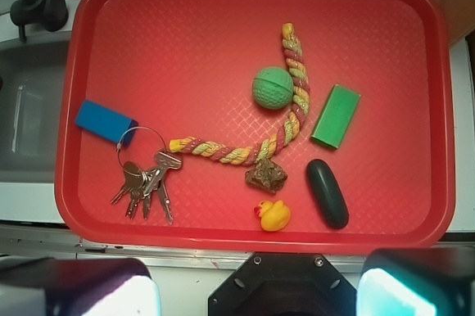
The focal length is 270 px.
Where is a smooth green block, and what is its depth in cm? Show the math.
Location: (337, 116)
Edge pixels: (323, 144), (348, 89)
Span in the image = √((348 - 323)² + (144 - 89)²) = 60 px
Actual span ≈ 6.4 cm
Depth = focal length · actual span / span in the image = 270 · 6.4 / 60 = 28.8 cm
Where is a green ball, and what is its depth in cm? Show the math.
Location: (272, 88)
Edge pixels: (272, 66), (272, 109)
Span in the image = 109 - 66 = 43 px
Actual span ≈ 4.1 cm
Depth = focal length · actual span / span in the image = 270 · 4.1 / 43 = 25.7 cm
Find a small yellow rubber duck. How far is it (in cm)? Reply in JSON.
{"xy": [273, 215], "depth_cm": 26.4}
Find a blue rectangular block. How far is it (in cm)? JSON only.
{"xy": [105, 121], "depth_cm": 28.0}
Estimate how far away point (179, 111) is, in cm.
28.8
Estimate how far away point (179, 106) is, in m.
0.289
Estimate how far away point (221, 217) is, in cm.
27.9
